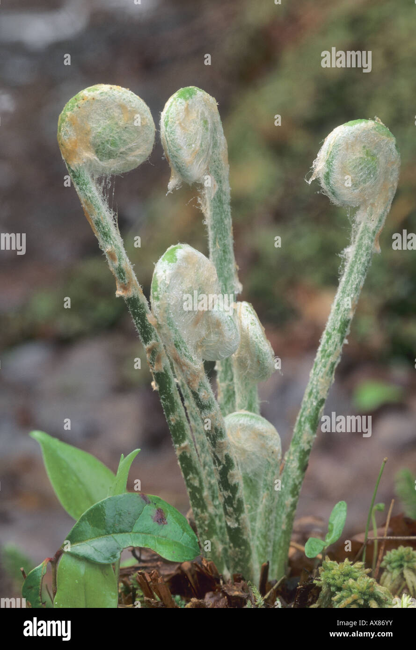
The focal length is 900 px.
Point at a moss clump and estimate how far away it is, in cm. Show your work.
Pixel: (349, 587)
Endpoints: (317, 578), (392, 599)
Size in pixels = √((392 - 317)² + (599 - 578)²) = 78 px
Real size ≈ 2.4 cm
Distance from the camera = focal length · real size / size in pixels = 900 · 2.4 / 78 = 27.7 cm
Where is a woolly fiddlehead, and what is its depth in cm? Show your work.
Pixel: (90, 159)
Endpoints: (90, 88), (220, 565)
Size in pixels = √((220 - 90)² + (565 - 88)²) = 494 px
Real size ≈ 14.6 cm
Distance from the camera = focal length · real size / size in pixels = 900 · 14.6 / 494 = 26.6 cm
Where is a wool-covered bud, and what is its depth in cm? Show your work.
Pixel: (257, 472)
Endpoints: (247, 411), (268, 559)
Size in pixels = √((268 - 247)² + (559 - 411)²) = 149 px
Real size ≈ 4.8 cm
Distance from the camera = focal length · real size / size in pixels = 900 · 4.8 / 149 = 29.0 cm
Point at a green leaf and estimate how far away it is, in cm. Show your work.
Pixel: (132, 530)
Endpoints: (72, 530), (193, 531)
Size in pixels = √((193 - 72)² + (531 - 530)²) = 121 px
Real size ≈ 3.5 cm
Distance from the camera = focal length · real size / size in pixels = 900 · 3.5 / 121 = 26.0 cm
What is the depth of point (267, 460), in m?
0.29
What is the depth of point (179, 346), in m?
0.26
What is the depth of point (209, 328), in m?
0.26
